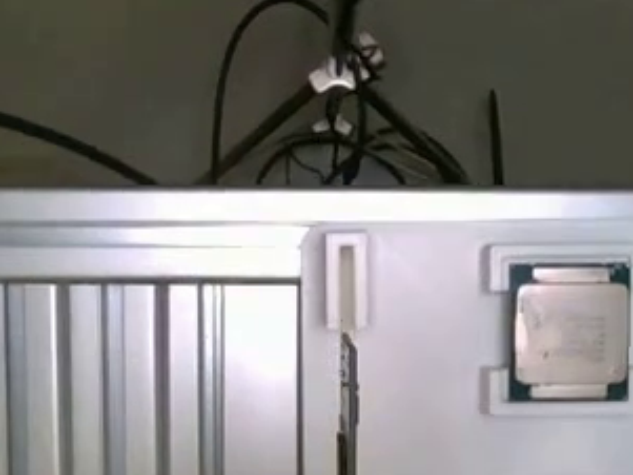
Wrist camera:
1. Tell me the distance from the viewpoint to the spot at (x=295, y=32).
Maybe 119.4 cm.
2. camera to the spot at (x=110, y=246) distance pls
33.1 cm or so.
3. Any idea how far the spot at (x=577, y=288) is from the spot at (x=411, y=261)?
That's roughly 6.3 cm.
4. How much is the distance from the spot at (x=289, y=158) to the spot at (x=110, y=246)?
Just about 79.7 cm.
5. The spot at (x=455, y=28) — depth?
Estimated at 119.4 cm.
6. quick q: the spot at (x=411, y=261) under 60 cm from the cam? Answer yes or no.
Yes.
